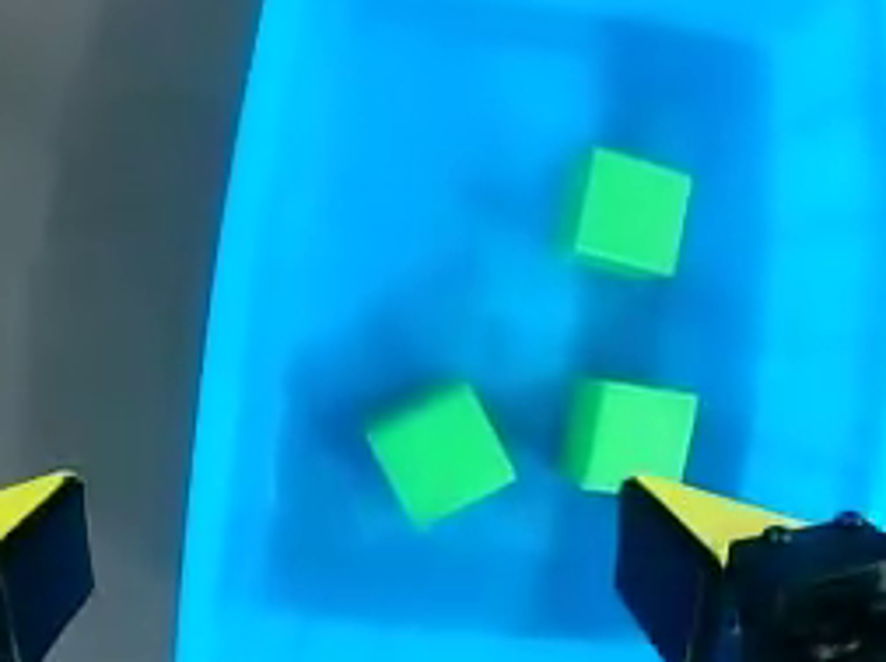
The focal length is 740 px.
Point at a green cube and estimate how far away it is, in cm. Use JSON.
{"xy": [439, 453], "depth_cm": 18.4}
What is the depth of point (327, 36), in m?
0.223
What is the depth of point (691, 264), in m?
0.221
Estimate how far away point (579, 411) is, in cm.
20.3
